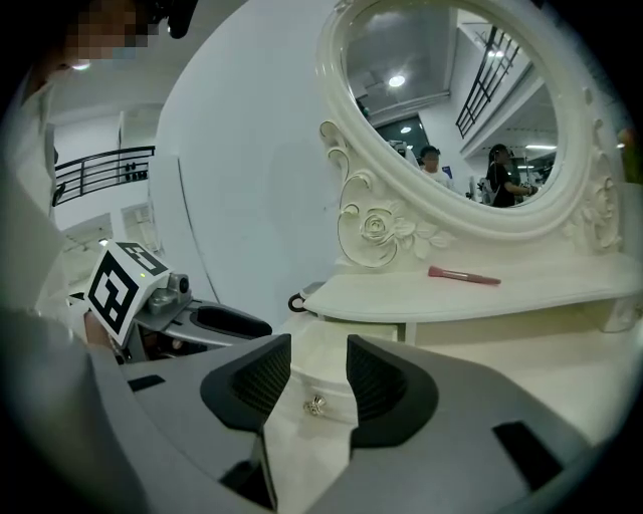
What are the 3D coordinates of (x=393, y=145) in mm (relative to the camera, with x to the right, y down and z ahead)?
(136, -212, 223)

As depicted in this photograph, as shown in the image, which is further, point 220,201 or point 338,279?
point 220,201

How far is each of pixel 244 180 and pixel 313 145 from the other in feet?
1.00

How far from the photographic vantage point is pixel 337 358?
22.2 cm

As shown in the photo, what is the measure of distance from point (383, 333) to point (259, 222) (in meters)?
0.49

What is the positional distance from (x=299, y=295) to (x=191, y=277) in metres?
1.07

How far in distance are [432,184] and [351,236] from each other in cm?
17.5

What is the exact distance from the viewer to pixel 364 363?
0.09m

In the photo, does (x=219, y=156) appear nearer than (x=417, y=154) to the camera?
No

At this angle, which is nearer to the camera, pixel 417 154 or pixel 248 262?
pixel 417 154

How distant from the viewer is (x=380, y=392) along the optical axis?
6.8cm

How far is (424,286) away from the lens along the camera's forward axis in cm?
20.7

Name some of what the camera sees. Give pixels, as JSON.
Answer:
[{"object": "small knob", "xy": [315, 406]}]

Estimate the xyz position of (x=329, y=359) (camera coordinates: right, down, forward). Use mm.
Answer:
(16, 165, 225)

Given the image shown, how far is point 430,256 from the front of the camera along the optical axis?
9.30 inches

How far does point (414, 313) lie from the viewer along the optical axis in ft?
0.52

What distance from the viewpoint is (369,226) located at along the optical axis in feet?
0.86

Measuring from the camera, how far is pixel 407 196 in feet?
0.72
